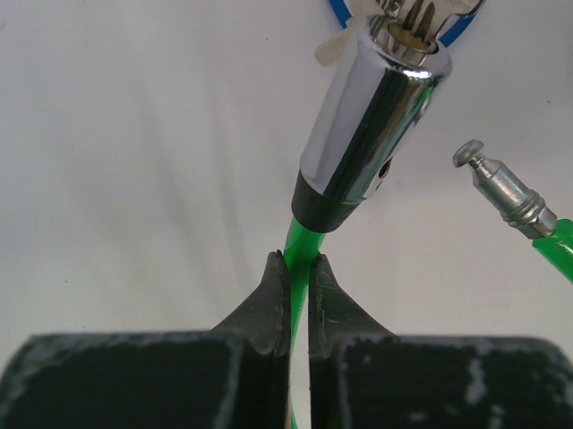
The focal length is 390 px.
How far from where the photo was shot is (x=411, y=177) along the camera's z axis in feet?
1.104

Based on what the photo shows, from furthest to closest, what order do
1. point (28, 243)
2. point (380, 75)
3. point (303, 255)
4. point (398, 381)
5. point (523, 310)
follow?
point (523, 310), point (28, 243), point (303, 255), point (380, 75), point (398, 381)

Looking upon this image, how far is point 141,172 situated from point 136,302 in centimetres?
10.1

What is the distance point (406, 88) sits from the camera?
77mm

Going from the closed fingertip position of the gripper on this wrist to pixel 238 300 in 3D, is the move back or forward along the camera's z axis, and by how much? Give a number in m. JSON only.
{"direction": "forward", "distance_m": 0.153}

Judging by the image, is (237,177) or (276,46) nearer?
(237,177)

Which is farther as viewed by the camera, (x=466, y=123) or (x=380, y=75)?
(x=466, y=123)

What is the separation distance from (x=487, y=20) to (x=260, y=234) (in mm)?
313

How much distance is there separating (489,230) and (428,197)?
0.064m

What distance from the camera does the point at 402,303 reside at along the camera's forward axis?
0.317 meters

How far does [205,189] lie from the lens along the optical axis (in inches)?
12.32

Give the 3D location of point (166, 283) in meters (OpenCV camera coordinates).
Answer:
(-0.091, 0.053, 0.298)

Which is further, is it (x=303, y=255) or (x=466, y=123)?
(x=466, y=123)

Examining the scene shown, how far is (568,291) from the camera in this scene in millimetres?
339

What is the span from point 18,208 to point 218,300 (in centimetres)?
16.3

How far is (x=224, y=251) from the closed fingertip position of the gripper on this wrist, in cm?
16.8

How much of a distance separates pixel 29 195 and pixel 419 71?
0.311 m

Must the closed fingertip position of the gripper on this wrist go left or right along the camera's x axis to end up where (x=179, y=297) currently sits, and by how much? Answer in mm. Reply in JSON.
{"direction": "left", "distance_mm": 88}

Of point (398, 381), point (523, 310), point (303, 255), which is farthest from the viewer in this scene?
point (523, 310)

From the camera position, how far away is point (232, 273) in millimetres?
305

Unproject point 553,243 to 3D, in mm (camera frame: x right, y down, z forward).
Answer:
(74, 8, 102)

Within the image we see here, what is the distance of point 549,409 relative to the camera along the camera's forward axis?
3.0 cm

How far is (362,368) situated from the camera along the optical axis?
33 mm

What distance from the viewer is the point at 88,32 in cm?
32.2

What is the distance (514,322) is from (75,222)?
1.220 ft

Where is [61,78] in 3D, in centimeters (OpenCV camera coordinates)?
(-17.8, -10.8, 31.3)

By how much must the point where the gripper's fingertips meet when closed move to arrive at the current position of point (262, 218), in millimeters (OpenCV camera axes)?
(-25, -15, 166)
